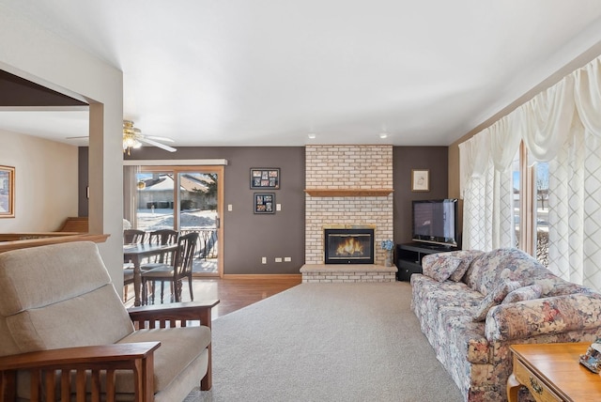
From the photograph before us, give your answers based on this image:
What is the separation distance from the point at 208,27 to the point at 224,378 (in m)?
2.43

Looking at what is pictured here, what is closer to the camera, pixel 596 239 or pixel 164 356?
pixel 164 356

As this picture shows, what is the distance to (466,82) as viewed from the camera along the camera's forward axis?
9.89ft

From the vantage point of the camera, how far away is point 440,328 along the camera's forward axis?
258cm

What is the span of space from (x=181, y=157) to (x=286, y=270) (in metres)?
2.89

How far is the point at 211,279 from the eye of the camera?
5926 millimetres

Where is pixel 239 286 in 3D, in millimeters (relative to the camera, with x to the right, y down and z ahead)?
(-987, 1400, 5340)

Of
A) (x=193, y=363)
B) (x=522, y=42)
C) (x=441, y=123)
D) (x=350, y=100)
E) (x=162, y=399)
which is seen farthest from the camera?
(x=441, y=123)

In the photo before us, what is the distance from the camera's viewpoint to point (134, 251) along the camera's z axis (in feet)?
12.2

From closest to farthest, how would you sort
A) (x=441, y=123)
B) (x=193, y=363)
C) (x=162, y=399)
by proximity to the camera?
(x=162, y=399) → (x=193, y=363) → (x=441, y=123)

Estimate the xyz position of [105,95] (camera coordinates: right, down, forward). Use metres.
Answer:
(-1.54, -0.83, 2.59)

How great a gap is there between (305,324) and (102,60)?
305cm

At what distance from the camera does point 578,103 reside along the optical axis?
2221mm

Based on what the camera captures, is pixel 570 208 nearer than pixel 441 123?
Yes

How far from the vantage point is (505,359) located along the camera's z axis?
1.99 metres

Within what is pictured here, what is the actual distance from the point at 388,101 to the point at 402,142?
2329 millimetres

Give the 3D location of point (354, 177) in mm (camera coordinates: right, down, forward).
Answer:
(966, -412, 5863)

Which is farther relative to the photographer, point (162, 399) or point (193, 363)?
point (193, 363)

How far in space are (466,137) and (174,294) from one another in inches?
185

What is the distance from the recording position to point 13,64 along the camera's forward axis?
185 centimetres

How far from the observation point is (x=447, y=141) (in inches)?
224

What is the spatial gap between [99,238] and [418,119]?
383cm

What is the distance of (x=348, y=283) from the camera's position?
214 inches
